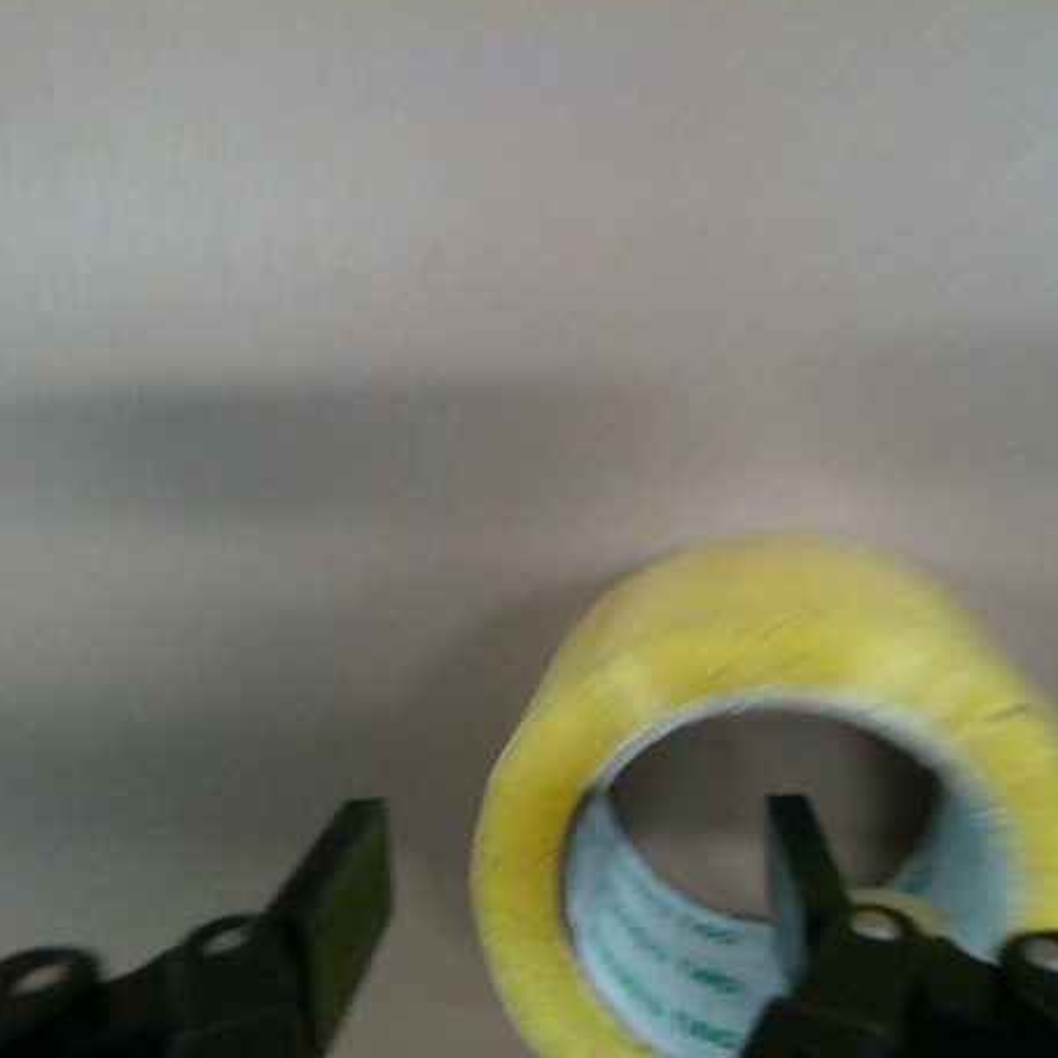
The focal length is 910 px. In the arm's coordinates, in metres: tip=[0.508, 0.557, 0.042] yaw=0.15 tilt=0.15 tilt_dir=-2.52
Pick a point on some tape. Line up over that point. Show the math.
Tape: at (774, 603)
Where the gripper would land: (579, 830)
Offset right in the picture ~ 0.034 m
Offset up in the picture ~ 0.044 m
Picture right, in the arm's axes = (cos(yaw), sin(yaw)) = (cos(0.15), sin(0.15)) = (0.989, 0.149)
Picture up, in the arm's axes = (-sin(yaw), cos(yaw)) = (-0.149, 0.989)
Move = offset right * picture right + offset up * picture up = 0.034 * (0.989, 0.149) + 0.044 * (-0.149, 0.989) = (0.027, 0.049) m
Target = tip + move = (0.508, 0.557) + (0.027, 0.049) = (0.535, 0.606) m
Length of the move = sqrt(0.027**2 + 0.049**2) = 0.056 m
Lined up before the move (within 0.02 m)? 0.056 >= 0.02, so no
